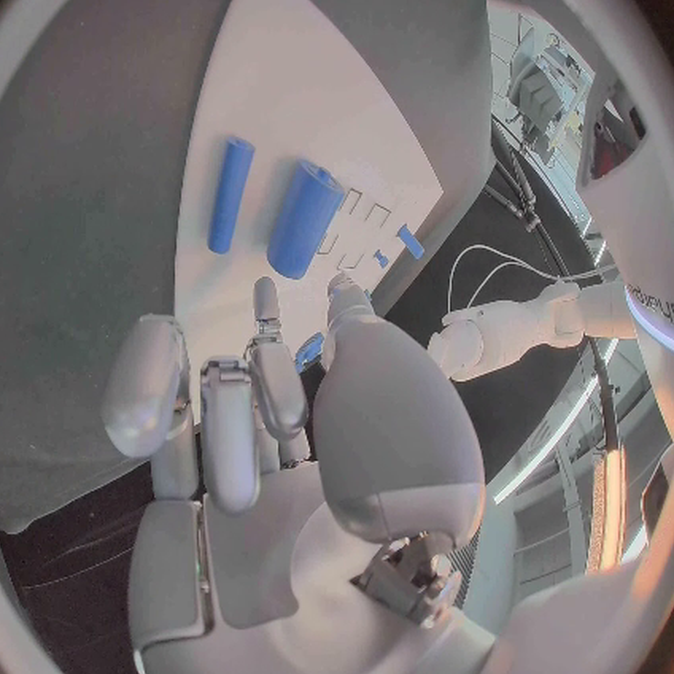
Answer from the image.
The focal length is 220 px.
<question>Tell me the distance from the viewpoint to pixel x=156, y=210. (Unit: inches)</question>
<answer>Somewhere near 3.0 inches.</answer>
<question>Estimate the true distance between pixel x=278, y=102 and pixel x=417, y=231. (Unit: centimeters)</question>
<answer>Roughly 37.0 centimeters.</answer>
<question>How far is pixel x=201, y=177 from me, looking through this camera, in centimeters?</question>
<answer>Its depth is about 8.0 centimeters.</answer>
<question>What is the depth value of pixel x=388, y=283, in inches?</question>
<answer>The camera is 20.8 inches from pixel x=388, y=283.</answer>
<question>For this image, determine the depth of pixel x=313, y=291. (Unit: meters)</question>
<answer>It's about 0.257 meters away.</answer>
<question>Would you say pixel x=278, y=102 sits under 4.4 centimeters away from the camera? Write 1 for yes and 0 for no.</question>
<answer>0</answer>
